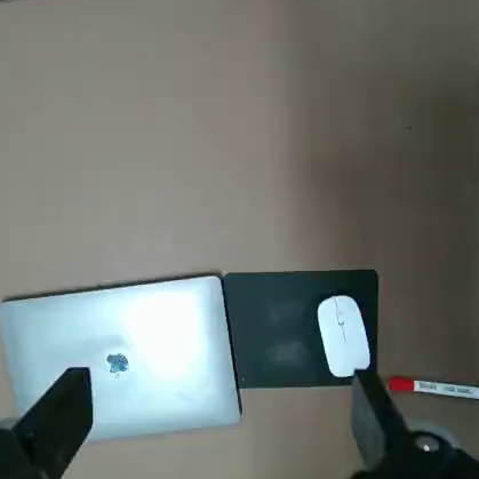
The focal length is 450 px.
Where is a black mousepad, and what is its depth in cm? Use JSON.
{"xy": [271, 305], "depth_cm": 59.9}
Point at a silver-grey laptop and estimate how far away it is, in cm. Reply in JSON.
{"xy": [151, 342], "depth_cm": 59.7}
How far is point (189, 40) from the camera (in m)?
0.562
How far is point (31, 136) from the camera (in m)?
0.574
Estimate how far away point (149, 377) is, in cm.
60.2
